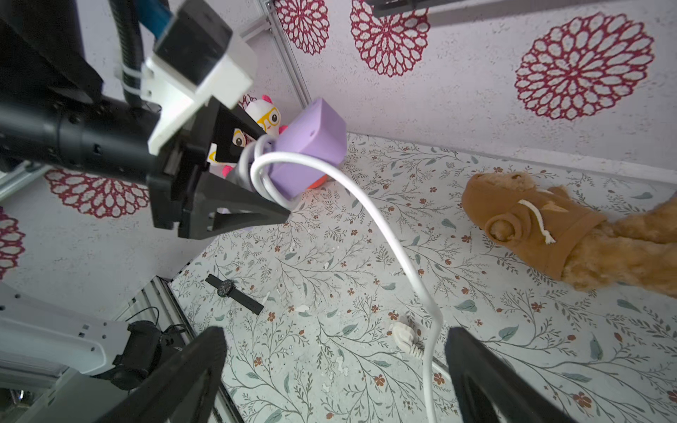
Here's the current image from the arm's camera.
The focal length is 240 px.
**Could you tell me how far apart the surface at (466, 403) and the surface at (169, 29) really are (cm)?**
Looks like 19.6 centimeters.

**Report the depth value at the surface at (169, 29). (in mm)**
The depth is 115 millimeters.

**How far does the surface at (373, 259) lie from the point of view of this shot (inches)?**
About 20.0 inches.

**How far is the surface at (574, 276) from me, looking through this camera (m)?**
I'd say 0.335 meters.

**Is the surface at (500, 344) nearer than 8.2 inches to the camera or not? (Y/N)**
N

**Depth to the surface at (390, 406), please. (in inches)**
I'd say 13.7 inches.

